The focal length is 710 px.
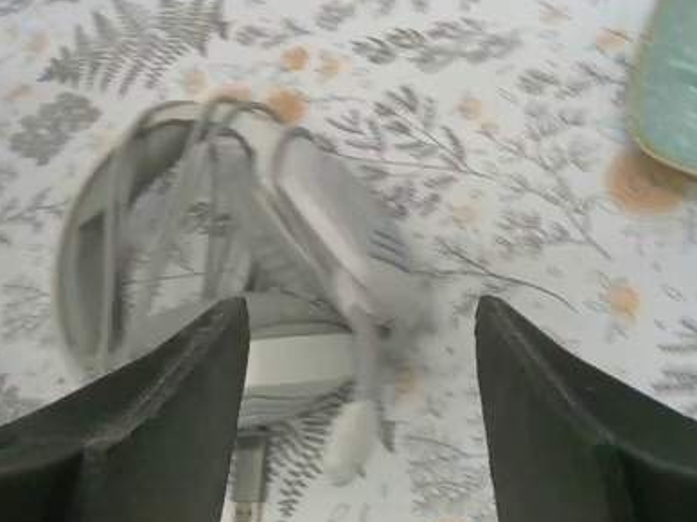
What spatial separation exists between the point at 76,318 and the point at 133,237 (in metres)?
0.07

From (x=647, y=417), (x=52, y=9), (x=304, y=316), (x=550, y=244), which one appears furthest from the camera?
(x=52, y=9)

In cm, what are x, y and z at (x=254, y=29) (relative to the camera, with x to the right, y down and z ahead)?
(-6.5, -16.0, 48.2)

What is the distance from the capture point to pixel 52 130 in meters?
0.51

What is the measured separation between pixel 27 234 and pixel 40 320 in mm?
65

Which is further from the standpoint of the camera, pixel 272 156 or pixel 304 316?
pixel 272 156

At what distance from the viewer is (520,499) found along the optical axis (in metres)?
0.11

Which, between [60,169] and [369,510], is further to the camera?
[60,169]

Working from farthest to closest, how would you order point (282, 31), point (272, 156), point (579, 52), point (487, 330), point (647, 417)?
point (282, 31)
point (579, 52)
point (272, 156)
point (487, 330)
point (647, 417)

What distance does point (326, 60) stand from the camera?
45.4 centimetres

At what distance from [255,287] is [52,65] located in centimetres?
32.2

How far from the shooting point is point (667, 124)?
357 millimetres

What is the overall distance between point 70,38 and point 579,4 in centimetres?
37.3

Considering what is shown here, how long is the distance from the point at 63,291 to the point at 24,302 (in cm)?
7.6

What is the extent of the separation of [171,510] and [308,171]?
0.25 metres

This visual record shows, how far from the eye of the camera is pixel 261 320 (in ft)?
0.99

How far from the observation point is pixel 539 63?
0.41 m

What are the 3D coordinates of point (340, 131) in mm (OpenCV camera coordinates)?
(-5, -80, 433)

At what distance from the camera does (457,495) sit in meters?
0.35

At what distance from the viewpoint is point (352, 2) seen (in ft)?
1.52

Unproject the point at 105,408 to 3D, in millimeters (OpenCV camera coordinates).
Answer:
(-30, 18, 89)

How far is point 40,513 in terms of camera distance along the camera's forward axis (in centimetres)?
5.9

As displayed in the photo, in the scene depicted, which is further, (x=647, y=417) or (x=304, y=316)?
(x=304, y=316)
